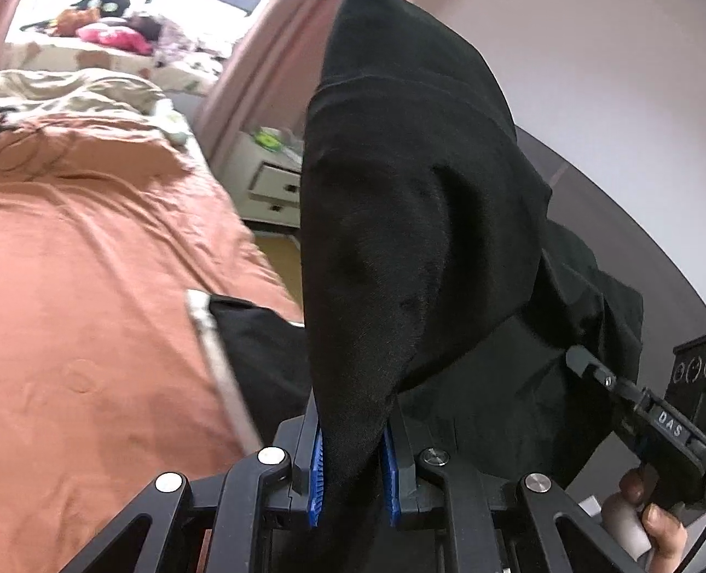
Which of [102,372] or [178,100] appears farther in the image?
[178,100]

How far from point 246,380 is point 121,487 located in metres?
0.223

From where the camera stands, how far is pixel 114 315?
42.2cm

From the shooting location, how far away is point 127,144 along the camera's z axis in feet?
2.144

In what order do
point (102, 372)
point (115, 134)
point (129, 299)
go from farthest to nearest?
point (115, 134), point (129, 299), point (102, 372)

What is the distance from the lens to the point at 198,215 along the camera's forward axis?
0.748 meters

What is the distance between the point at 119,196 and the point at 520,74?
1.527 meters

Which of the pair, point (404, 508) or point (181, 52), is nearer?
point (404, 508)

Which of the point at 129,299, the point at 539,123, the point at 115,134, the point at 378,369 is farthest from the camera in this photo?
the point at 539,123

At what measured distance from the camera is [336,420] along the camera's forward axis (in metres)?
0.088

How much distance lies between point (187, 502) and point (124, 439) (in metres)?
0.368

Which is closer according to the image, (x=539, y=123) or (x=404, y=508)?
(x=404, y=508)

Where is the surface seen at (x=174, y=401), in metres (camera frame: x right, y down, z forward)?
(-0.238, 0.151, 0.387)

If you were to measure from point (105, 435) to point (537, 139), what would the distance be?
149.6cm

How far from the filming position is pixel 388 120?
0.090 m

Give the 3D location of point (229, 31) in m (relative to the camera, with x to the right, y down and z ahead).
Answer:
(-0.708, -1.492, 1.445)

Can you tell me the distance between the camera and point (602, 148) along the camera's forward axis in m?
0.929

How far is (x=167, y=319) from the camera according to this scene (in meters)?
0.478

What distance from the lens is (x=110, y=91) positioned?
29.59 inches

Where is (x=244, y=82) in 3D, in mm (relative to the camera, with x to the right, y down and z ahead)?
(-515, -989, 1355)

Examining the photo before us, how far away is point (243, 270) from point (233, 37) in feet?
5.506

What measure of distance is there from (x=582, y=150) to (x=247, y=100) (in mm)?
1501

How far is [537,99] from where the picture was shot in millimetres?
1082
